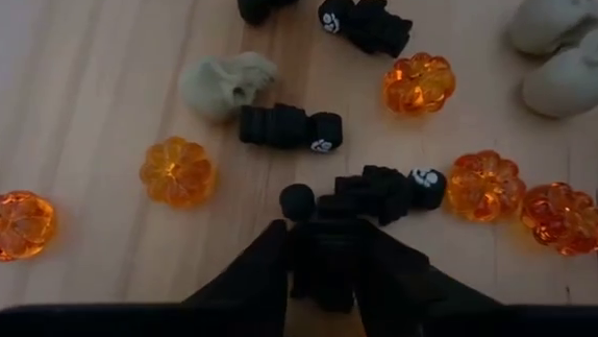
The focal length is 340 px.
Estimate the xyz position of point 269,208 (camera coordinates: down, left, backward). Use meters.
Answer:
(0.014, 0.010, -0.115)

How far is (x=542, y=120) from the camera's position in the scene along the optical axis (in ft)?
0.40

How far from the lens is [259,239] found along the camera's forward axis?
0.09m

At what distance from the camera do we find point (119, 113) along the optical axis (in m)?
0.13

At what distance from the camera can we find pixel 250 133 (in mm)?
110

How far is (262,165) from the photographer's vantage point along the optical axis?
0.12m

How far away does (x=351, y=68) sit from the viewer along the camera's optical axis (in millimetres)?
128

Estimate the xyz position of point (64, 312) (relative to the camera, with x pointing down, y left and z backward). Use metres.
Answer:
(0.015, 0.024, -0.033)

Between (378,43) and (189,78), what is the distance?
0.221 ft

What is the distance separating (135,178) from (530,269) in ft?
0.45

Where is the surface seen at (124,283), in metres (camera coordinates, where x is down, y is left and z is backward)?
(0.038, 0.058, -0.109)

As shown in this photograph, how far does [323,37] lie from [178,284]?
10.4 cm

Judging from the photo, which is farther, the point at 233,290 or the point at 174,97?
the point at 174,97

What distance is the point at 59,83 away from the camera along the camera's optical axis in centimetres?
13.0

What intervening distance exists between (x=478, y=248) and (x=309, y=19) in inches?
4.10

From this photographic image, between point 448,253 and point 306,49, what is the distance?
8.9cm

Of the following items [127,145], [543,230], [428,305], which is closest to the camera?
[428,305]

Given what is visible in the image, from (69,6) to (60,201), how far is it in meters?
0.08

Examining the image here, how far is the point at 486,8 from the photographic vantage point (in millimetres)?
134

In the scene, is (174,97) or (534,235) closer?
(534,235)

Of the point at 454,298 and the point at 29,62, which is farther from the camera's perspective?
the point at 29,62

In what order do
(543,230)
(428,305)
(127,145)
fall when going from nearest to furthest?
(428,305)
(543,230)
(127,145)

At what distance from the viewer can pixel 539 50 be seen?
0.12 meters
